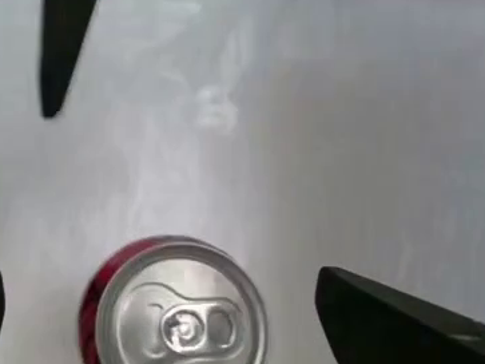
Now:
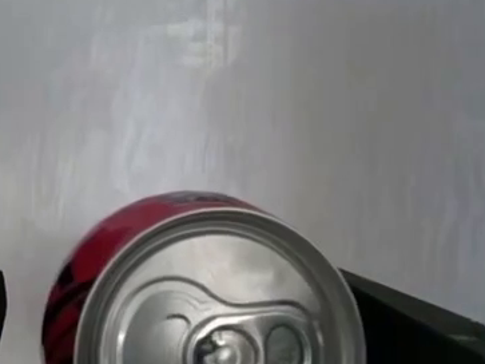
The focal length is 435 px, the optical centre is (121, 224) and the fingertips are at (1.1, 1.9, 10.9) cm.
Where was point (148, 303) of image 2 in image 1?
[138, 297]
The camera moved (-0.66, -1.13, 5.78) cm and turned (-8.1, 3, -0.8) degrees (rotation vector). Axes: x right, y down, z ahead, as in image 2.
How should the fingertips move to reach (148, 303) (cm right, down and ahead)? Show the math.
Match in image 1: (138, 297)
Lens distortion: small
With the camera's turn undone = (138, 297) rotated by (8.1, -3, 0.8) degrees = (115, 235)
Shift in y = 235 - 303 = -68 px
Pixels from centre = 235 - 224 = 11 px
Depth = (focal length × move down - pixels from centre × move ahead) / shift = (435 × (-1.13) - 11 × 5.78) / (-68) = (-491.55 - 63.58) / (-68) = -555.13 / (-68) = 8.2 cm
Right of the camera = (x - centre x) × depth / focal length = (148 - 121) × 8.2 / 435 = 0.5 cm
Down from the camera = (y - centre y) × depth / focal length = (303 - 224) × 8.2 / 435 = 1.5 cm
From the fingertips = (right, down, depth) - fingertips = (0.5, 1.5, 8.2) - (1.1, 1.9, 10.9) = (-0.6, -0.4, -2.7) cm
Would closing now pinch that exact spot? maybe
